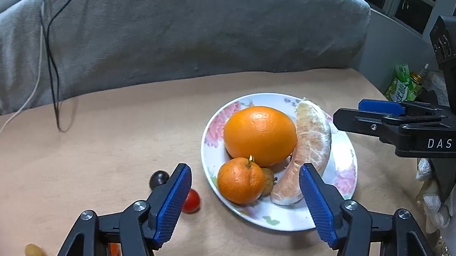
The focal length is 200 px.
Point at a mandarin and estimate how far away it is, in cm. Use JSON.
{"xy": [240, 180], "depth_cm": 14.9}
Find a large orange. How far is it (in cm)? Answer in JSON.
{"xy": [260, 135], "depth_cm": 18.1}
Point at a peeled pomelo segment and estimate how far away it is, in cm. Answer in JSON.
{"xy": [310, 146], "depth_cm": 18.1}
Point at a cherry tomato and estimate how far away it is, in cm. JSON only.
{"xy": [192, 200], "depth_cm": 16.2}
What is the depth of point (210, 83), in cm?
31.2
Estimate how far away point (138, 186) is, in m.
0.173
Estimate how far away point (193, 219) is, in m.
0.163
